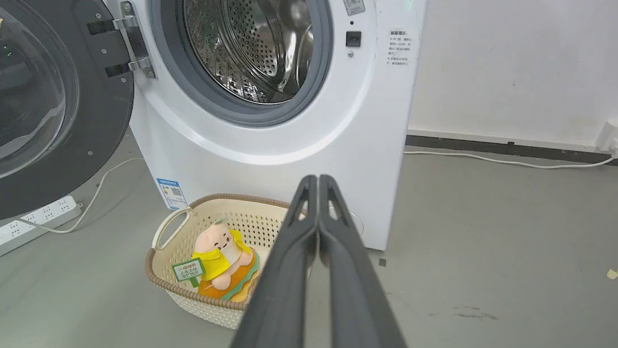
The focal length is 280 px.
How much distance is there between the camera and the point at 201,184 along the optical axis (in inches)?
27.16

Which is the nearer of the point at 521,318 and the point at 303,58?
the point at 521,318

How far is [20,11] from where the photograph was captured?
1.182ft

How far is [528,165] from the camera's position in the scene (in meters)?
0.921

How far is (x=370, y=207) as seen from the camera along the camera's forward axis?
58.0 cm

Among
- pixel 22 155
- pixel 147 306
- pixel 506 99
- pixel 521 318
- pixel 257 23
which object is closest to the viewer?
pixel 22 155

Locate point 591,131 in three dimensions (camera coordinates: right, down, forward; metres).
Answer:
(0.911, -0.135, 0.853)

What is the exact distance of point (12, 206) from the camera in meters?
0.469

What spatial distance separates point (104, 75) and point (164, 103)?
12.4cm

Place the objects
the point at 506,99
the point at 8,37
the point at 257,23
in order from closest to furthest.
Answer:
the point at 8,37 → the point at 257,23 → the point at 506,99

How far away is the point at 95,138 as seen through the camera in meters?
0.521

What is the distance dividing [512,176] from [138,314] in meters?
1.105

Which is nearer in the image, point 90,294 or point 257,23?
point 90,294

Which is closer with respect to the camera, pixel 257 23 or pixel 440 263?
pixel 440 263

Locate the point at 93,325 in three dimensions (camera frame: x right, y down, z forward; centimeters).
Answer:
(-44.9, 31.5, 57.3)

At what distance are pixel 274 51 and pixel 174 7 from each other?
1.199 ft

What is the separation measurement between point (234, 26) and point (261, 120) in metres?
0.367

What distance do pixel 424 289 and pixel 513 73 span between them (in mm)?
710

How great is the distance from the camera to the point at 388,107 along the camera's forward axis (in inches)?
17.36

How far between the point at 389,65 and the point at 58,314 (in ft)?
2.747

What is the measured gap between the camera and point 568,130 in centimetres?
87.4

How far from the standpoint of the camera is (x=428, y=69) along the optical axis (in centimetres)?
89.6

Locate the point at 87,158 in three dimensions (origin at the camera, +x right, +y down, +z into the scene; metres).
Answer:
(-0.424, -0.029, 0.526)
